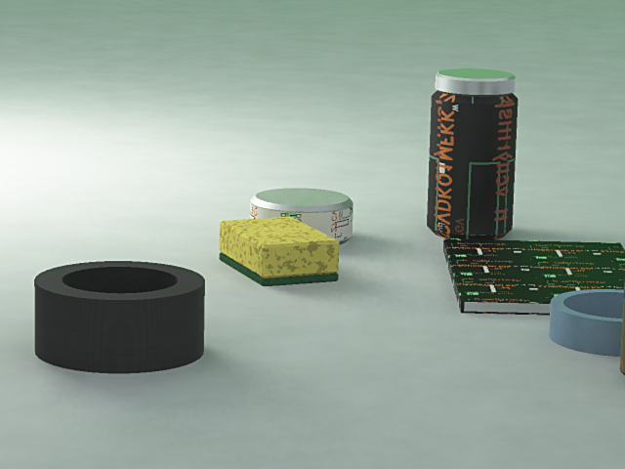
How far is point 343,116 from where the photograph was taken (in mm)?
2405

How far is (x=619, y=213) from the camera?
6.224 feet

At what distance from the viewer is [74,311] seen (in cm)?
134.6

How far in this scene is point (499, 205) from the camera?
5.783 feet

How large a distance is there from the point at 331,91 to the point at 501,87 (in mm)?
868

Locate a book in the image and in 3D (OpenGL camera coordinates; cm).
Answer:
[528,273], at (16.4, -2.9, -161.4)

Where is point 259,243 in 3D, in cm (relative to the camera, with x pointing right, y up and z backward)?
(-4.0, -0.7, -159.2)

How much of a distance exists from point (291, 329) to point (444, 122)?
34.8 centimetres

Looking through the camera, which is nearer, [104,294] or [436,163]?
[104,294]

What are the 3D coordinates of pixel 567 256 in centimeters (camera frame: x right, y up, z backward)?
(20.1, -1.7, -167.5)

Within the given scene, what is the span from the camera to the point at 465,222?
1759mm

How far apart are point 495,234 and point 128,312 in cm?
50.5

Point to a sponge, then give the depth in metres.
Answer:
[278, 251], 1.588 metres

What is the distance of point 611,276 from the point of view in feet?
5.286

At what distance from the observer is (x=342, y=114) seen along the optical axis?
241.9 cm

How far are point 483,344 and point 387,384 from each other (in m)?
0.125

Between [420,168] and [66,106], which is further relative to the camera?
[66,106]

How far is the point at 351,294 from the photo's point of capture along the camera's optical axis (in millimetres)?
1572

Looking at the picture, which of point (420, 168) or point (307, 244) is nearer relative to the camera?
point (307, 244)
